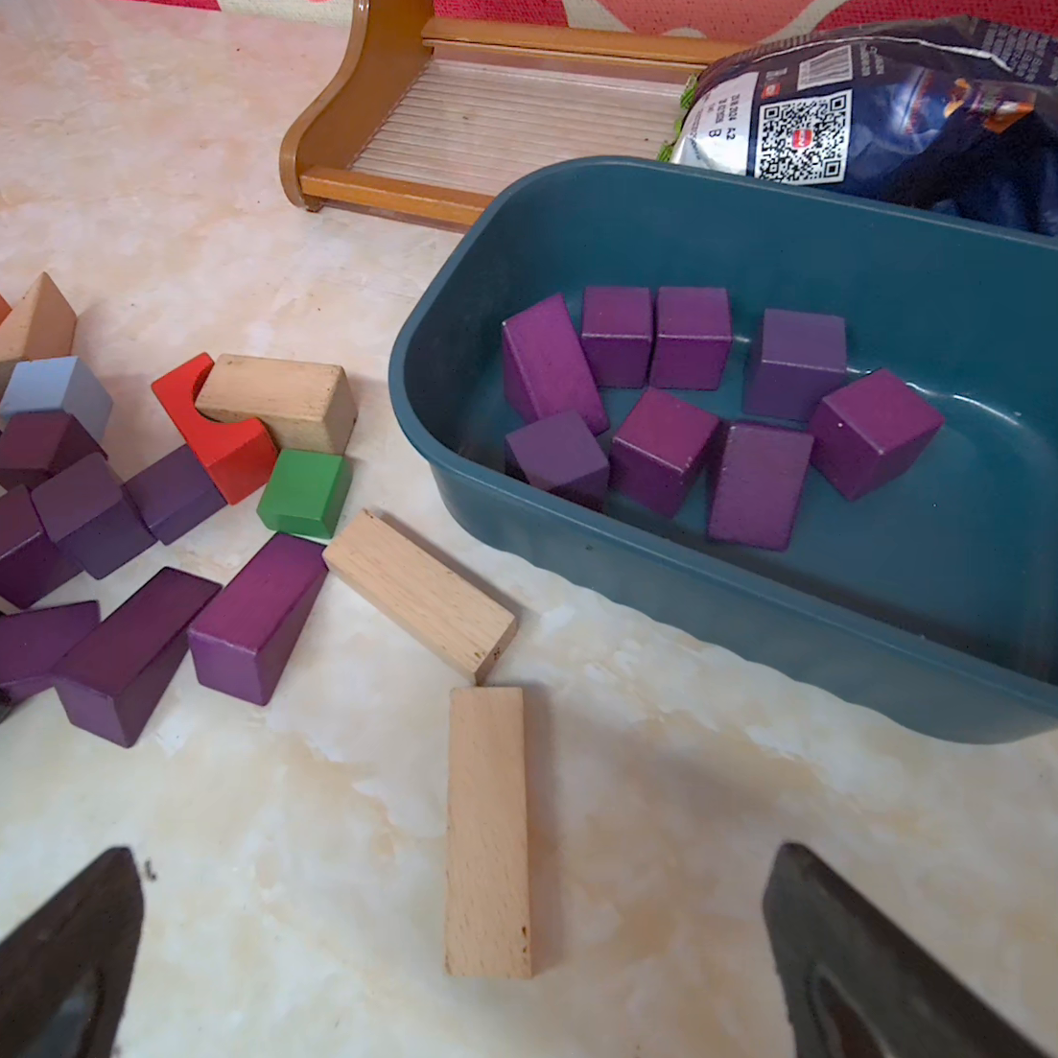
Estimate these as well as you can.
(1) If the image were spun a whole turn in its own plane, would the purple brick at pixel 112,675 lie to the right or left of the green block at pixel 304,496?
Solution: Left.
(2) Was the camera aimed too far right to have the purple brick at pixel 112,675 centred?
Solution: Yes.
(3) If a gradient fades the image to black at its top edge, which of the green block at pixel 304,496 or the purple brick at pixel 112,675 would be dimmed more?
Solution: The green block.
